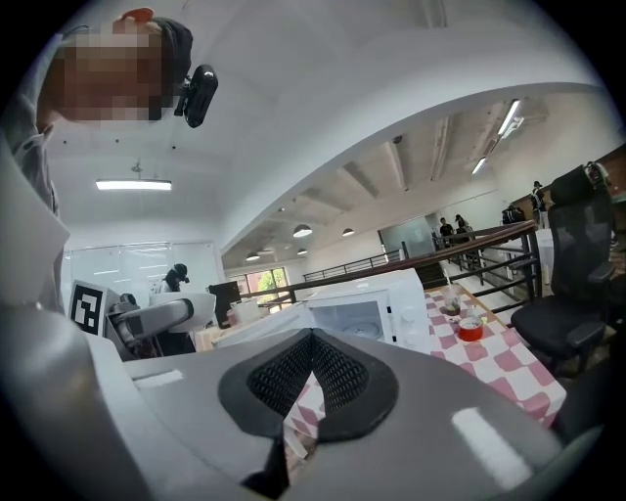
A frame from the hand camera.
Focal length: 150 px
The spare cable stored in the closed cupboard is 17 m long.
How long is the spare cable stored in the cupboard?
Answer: The spare cable is 17 m long.
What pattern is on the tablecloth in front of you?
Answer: It has a pink and white checkered pattern.
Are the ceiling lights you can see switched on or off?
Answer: Switched on
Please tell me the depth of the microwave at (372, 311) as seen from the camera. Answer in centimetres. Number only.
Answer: 64
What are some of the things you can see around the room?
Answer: Microwave, table, office chair, railing, people, ceiling lights
